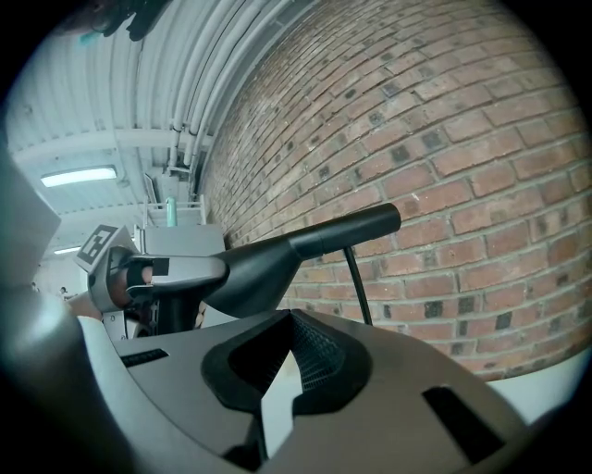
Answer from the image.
The nearer to the camera, of the spot at 339,233 and the spot at 275,176, is the spot at 339,233.
The depth of the spot at 206,275 is 0.12 metres.
From where the picture was taken, the spot at 308,143 is about 0.40 metres away.
Seen from the camera, the spot at 258,195 lies at a depth of 0.64 metres.
Looking at the spot at 285,249 and the spot at 173,218, the camera sits closer to the spot at 285,249.
